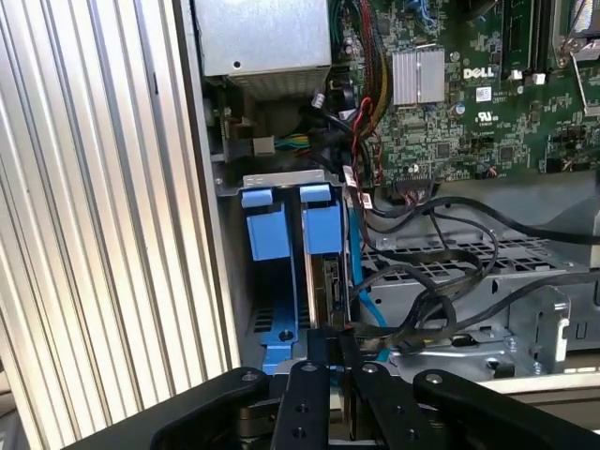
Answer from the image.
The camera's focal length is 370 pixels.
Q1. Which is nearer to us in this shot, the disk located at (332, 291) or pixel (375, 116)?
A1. disk located at (332, 291)

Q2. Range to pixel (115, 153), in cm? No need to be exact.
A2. 34

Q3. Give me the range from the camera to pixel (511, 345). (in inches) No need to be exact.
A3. 10

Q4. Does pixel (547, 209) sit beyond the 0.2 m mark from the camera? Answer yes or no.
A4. yes

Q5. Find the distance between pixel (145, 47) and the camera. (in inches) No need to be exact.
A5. 13

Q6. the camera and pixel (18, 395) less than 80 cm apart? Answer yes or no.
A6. yes

